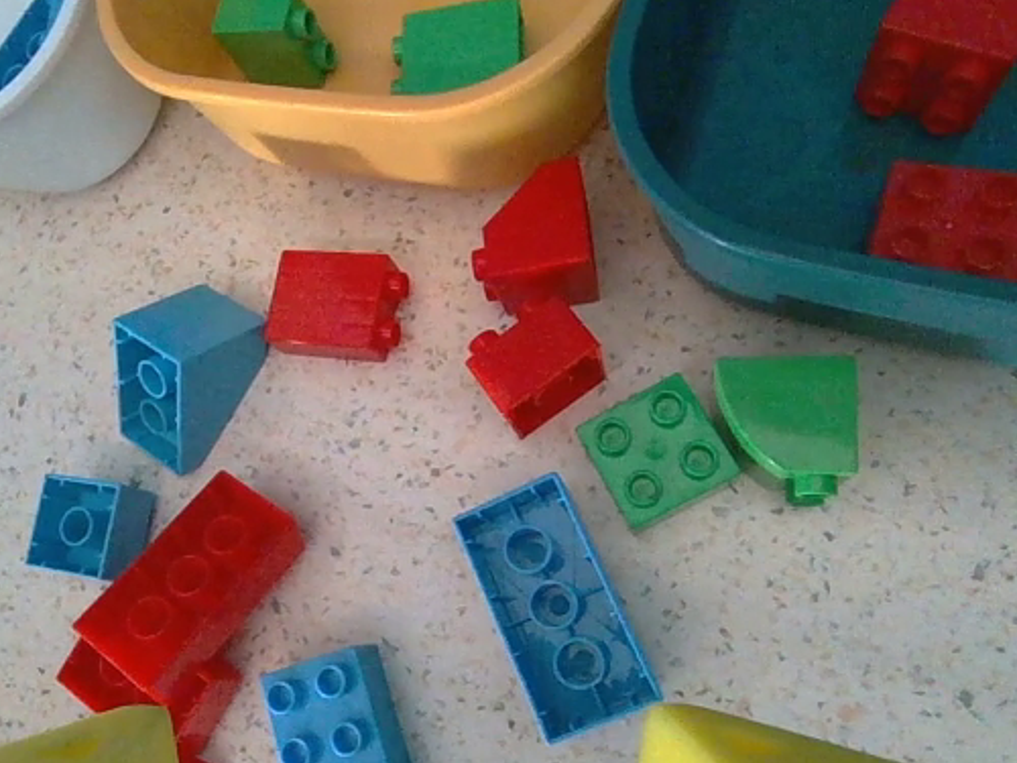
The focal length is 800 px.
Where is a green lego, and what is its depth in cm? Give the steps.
Pixel: (660, 456)
Endpoints: (605, 481), (710, 422)
Apparent size = √((710 − 605)² + (481 − 422)²) = 120 px
Physical size ≈ 3.1 cm
Distance from the camera = focal length × physical size ÷ apparent size = 800 × 3.1 ÷ 120 = 20.7 cm
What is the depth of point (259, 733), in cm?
25.0
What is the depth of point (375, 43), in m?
0.282
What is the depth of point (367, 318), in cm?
24.9
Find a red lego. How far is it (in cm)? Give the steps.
Pixel: (334, 304)
Endpoints: (272, 296), (396, 309)
Apparent size = √((396 − 272)² + (309 − 296)²) = 125 px
Physical size ≈ 4.1 cm
Distance from the camera = focal length × physical size ÷ apparent size = 800 × 4.1 ÷ 125 = 26.2 cm
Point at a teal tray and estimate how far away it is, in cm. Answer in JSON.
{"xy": [759, 161], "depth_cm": 23.2}
